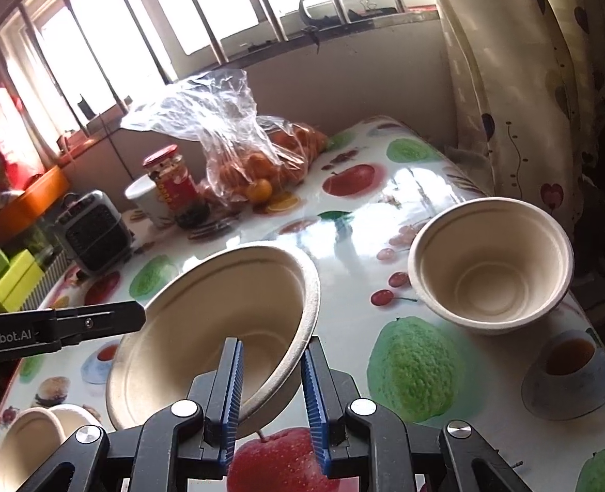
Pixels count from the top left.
If you stretched a string from the spot at pixel (300, 47) straight to the spot at pixel (390, 150), how long would it be?
1) 218.3 cm
2) 114.9 cm
3) 60.5 cm
4) 31.8 cm
Answer: 4) 31.8 cm
If you stretched a string from the spot at pixel (21, 167) straight to the spot at pixel (211, 189), how long would it be?
1) 12.6 cm
2) 58.2 cm
3) 27.1 cm
4) 125.1 cm
Answer: 2) 58.2 cm
If you stretched a string from the spot at pixel (182, 327) straight to the spot at pixel (265, 100), how long would it be?
1) 58.2 cm
2) 35.4 cm
Answer: 1) 58.2 cm
